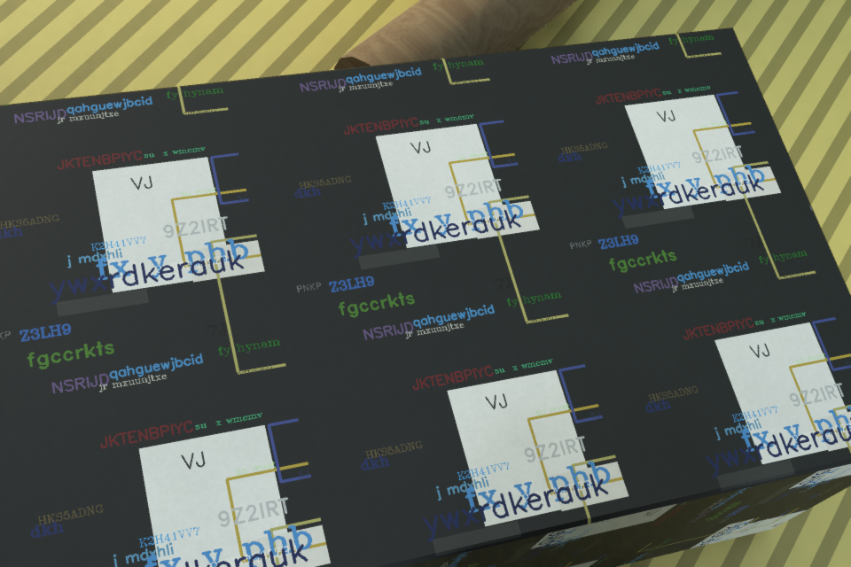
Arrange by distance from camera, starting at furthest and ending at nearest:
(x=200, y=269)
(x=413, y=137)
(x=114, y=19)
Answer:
(x=114, y=19)
(x=413, y=137)
(x=200, y=269)

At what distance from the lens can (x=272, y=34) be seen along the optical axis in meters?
0.306

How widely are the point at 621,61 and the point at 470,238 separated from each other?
56 mm

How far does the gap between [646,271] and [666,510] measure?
0.045 metres

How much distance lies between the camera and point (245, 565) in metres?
0.184

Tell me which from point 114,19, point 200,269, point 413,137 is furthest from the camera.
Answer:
point 114,19

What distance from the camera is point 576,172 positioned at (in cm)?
22.8

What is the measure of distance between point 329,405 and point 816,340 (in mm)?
95

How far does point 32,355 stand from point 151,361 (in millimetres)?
19

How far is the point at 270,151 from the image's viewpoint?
21.7cm

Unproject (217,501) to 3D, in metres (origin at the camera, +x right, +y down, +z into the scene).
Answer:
(-0.033, 0.035, 0.187)

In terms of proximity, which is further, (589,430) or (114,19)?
(114,19)

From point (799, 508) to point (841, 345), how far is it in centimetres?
4.5

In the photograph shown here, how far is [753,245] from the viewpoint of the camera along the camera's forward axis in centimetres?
22.8

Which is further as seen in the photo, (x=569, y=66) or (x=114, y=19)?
(x=114, y=19)

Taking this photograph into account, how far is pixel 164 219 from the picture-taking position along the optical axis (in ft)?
0.680

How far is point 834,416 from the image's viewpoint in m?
0.215

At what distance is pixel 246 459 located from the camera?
191mm

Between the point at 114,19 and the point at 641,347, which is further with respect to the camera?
the point at 114,19

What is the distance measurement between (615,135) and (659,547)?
0.288 ft

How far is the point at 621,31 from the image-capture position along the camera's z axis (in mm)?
329

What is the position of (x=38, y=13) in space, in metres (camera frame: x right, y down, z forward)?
(-0.098, -0.069, 0.295)

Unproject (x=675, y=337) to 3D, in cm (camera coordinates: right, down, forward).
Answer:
(4.7, 1.0, 21.6)
